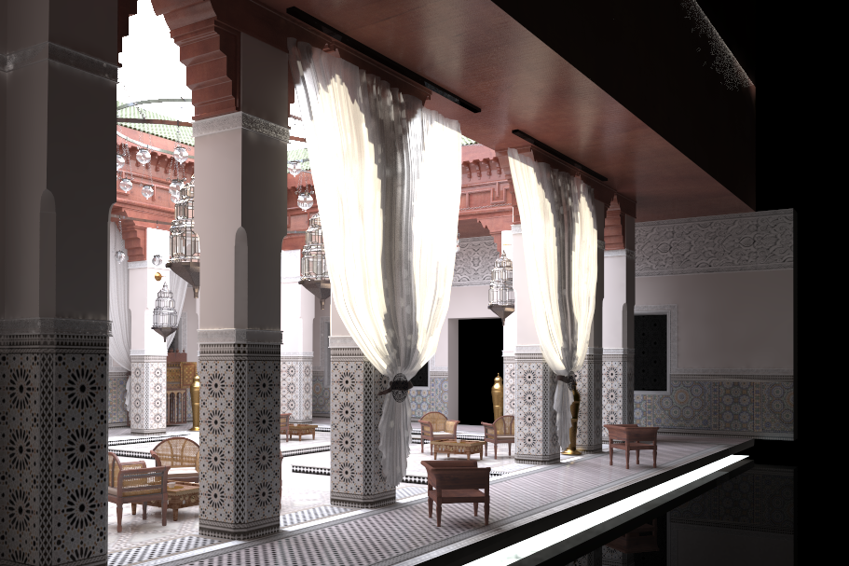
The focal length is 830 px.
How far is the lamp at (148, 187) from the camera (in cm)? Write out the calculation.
Edges: (142, 147), (149, 199)
True span ≈ 35.4 cm
Span in the image = √((149 - 142)² + (199 - 147)²) = 52 px
Depth = focal length · true span / span in the image = 830 · 35.4 / 52 = 565.0 cm
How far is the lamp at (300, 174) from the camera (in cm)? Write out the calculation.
Edges: (296, 150), (306, 212)
True span ≈ 31.2 cm
Span in the image = √((306 - 296)² + (212 - 150)²) = 63 px
Depth = focal length · true span / span in the image = 830 · 31.2 / 63 = 411.0 cm
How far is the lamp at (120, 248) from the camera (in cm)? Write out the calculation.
Edges: (114, 224), (122, 262)
True span ≈ 29.5 cm
Span in the image = √((122 - 114)² + (262 - 224)²) = 39 px
Depth = focal length · true span / span in the image = 830 · 29.5 / 39 = 627.8 cm
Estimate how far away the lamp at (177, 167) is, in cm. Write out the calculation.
Edges: (180, 126), (172, 200)
True span ≈ 34.8 cm
Span in the image = √((180 - 172)² + (200 - 126)²) = 74 px
Depth = focal length · true span / span in the image = 830 · 34.8 / 74 = 390.3 cm
